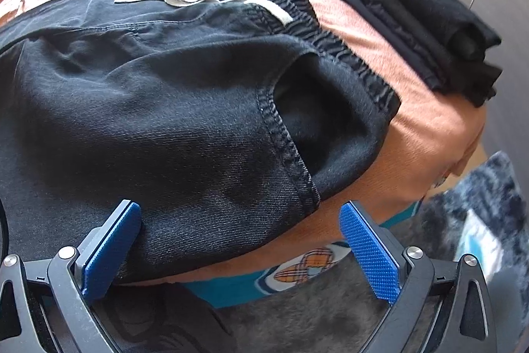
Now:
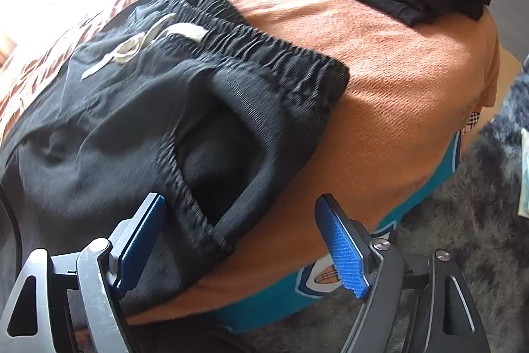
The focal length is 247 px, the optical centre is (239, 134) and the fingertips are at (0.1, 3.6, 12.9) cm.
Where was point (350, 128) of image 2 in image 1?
[388, 144]
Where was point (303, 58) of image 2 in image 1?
[378, 80]
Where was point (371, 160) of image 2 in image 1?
[396, 172]
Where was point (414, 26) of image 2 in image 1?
[434, 91]
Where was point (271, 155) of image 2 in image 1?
[373, 138]
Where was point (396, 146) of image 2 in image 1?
[411, 169]
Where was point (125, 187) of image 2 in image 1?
[214, 122]
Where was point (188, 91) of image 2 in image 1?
[293, 63]
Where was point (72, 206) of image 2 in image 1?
[117, 124]
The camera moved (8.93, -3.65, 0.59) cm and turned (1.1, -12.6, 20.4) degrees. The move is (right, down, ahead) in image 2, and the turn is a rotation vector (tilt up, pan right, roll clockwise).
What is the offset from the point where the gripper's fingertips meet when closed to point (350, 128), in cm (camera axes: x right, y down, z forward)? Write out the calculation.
Match in image 1: (388, 144)
Lens distortion: too large to triangulate
Estimated depth ≈ 14.7 cm
Right of the camera ≈ 7.1 cm
Down from the camera ≈ -0.3 cm
From the fingertips = (right, down, depth) - fingertips = (7.1, -0.3, 14.7) - (0.1, 3.6, 12.9) = (7.0, -3.9, 1.8) cm
Is that point where the fingertips would close? no
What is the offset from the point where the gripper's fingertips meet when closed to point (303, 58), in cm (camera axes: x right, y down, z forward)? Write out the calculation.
Match in image 1: (378, 80)
Lens distortion: too large to triangulate
Estimated depth ≈ 15.5 cm
Right of the camera ≈ 4.3 cm
Down from the camera ≈ -5.1 cm
From the fingertips = (right, down, depth) - fingertips = (4.3, -5.1, 15.5) - (0.1, 3.6, 12.9) = (4.2, -8.7, 2.6) cm
Is that point where the fingertips would close? no
